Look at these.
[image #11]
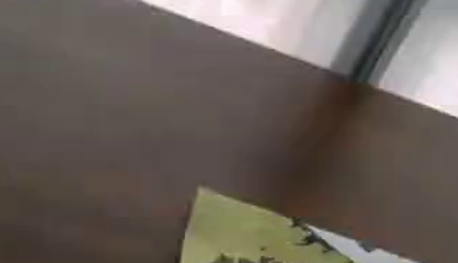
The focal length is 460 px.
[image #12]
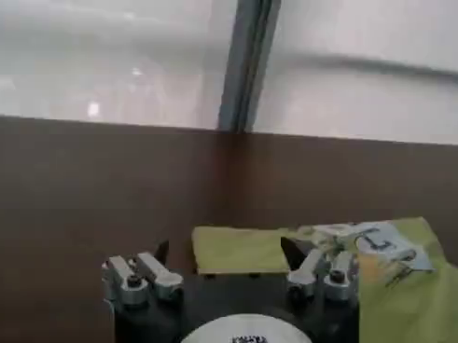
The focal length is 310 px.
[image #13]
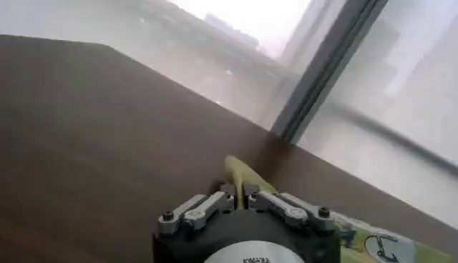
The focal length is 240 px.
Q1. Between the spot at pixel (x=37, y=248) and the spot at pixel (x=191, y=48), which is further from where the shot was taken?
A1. spot at pixel (x=191, y=48)

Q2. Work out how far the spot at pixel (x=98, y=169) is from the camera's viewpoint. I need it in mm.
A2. 195

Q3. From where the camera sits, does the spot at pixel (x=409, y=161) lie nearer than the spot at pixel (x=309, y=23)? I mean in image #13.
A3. no

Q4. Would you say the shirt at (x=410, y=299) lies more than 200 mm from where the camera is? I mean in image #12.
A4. yes

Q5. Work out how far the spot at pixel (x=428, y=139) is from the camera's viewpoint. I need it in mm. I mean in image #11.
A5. 578

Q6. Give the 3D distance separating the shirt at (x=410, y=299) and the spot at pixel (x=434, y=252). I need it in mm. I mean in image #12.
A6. 90

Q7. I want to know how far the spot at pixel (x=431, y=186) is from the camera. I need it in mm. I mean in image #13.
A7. 800

